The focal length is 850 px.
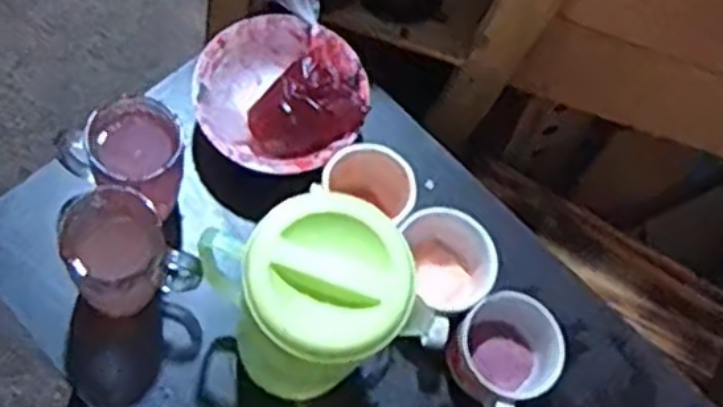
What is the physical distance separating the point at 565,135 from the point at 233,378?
0.548m

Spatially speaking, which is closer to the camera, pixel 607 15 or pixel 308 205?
pixel 308 205

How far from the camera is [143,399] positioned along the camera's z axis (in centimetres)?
68.5

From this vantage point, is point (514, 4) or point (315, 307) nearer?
point (315, 307)

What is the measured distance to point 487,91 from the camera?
94.2cm

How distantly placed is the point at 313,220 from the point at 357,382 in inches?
8.56

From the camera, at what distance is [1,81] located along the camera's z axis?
1.635m

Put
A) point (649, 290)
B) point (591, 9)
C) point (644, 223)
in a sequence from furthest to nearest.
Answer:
point (644, 223) → point (649, 290) → point (591, 9)

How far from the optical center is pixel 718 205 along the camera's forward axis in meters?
1.101

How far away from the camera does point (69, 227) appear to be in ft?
2.015

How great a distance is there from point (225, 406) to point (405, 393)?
0.151 metres

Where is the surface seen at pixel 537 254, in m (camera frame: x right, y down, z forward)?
(0.161, 0.047, 0.819)

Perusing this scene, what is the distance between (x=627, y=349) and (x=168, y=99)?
1.541ft

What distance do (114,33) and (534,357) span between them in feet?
4.184

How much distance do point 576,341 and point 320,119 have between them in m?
0.300

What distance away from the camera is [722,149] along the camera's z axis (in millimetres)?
1028

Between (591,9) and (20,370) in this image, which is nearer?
(591,9)

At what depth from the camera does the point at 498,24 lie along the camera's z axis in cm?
84.6

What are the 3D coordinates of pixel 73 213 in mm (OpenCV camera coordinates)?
(-217, 8, 617)

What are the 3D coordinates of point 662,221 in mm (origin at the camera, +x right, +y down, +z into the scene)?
(378, 21, 1132)

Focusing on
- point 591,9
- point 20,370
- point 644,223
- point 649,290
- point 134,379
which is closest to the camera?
point 134,379

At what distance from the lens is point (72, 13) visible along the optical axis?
5.589 ft

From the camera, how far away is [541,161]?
1092 mm
